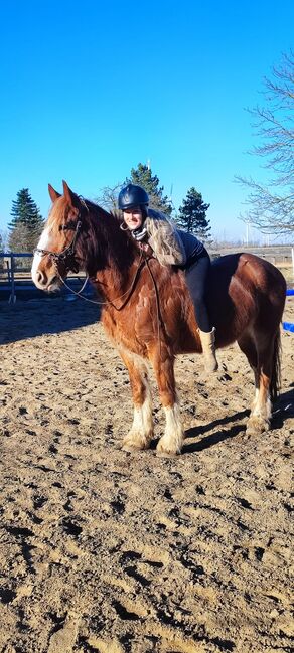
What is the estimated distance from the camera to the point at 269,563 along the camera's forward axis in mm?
2707

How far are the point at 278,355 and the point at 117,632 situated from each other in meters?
3.63

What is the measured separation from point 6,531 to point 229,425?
2694 millimetres

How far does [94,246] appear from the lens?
4043 millimetres

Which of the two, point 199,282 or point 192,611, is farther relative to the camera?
point 199,282

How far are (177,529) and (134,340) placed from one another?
1.64 meters

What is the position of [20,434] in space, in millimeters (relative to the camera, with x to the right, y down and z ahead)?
(-1249, 1064, 4902)

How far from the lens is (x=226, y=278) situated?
459 cm

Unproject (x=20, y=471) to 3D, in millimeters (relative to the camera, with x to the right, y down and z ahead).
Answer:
(-1023, 1173, 4016)

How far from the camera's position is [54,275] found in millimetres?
3889

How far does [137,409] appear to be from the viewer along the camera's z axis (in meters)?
4.61

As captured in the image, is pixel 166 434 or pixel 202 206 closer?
pixel 166 434

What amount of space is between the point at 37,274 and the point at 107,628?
249cm

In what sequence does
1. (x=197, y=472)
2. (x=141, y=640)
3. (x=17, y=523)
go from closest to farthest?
(x=141, y=640), (x=17, y=523), (x=197, y=472)

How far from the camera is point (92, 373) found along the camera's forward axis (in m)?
7.35

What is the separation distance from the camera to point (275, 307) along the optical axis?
196 inches

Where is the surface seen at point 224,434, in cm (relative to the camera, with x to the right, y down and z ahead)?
(76, 106, 488)

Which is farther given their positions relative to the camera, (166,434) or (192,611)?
(166,434)

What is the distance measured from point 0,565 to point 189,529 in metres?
1.12

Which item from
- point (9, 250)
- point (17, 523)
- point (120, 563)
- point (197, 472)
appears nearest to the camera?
point (120, 563)

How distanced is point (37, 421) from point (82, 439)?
760mm

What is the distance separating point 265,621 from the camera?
225 cm

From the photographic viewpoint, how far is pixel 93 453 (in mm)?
4402
